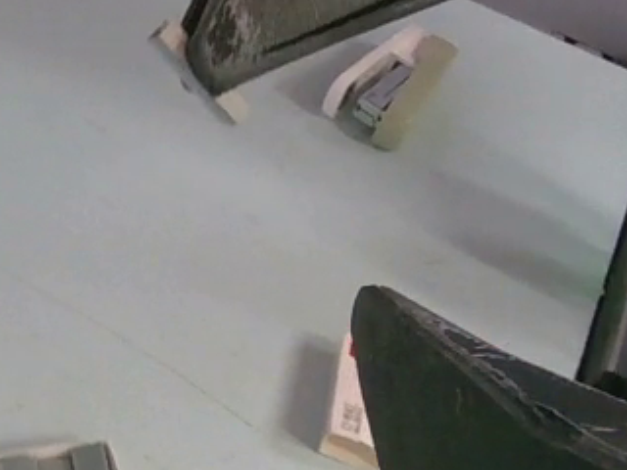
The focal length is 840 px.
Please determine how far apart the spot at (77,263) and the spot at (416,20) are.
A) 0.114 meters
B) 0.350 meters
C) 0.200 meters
B)
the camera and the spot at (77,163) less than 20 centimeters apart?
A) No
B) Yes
A)
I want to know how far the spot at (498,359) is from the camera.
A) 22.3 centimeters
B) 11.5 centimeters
B)
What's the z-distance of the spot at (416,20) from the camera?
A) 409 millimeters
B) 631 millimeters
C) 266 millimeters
B)
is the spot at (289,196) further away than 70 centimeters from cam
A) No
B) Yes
A)
